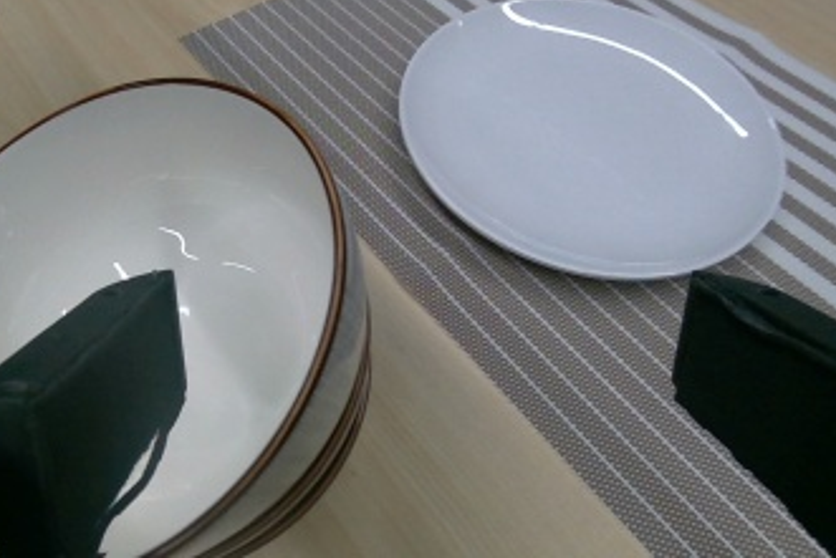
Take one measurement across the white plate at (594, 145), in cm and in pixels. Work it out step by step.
Real span ~ 19.9 cm
Opposite edges: (405, 76), (779, 201)
Apparent span = sqrt((779 - 405)**2 + (201 - 76)**2) = 394 px
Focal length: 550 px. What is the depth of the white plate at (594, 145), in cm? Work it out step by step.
Distance from the camera = focal length * real span / apparent span = 550 * 19.9 / 394 = 27.8 cm
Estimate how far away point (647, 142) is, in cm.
29.9
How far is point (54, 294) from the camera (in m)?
0.183
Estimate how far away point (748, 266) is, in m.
0.265
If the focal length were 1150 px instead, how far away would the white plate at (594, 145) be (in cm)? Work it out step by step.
Distance from the camera = focal length * real span / apparent span = 1150 * 19.9 / 394 = 58.1 cm
